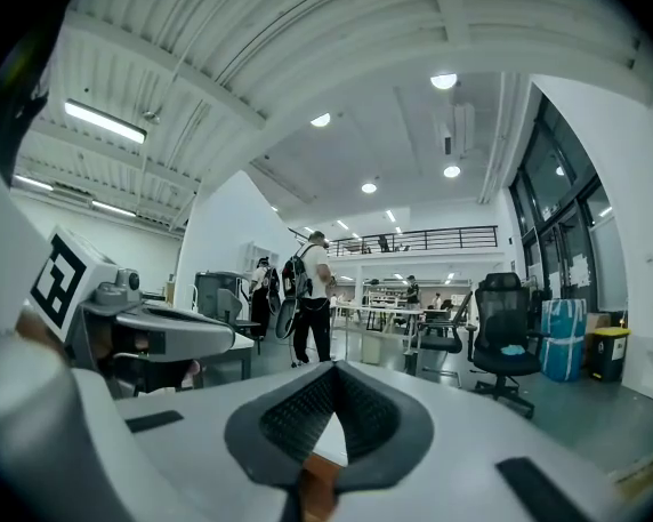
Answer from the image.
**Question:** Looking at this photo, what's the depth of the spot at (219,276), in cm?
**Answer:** ~205.3 cm

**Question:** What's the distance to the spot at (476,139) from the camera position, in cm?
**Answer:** ~318.6 cm

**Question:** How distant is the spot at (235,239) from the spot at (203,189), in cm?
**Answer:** ~110.4 cm

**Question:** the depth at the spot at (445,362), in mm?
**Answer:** ~1863 mm

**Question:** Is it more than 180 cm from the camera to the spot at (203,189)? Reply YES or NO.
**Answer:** YES

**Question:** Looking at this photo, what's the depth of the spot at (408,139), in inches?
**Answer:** ~161.9 in

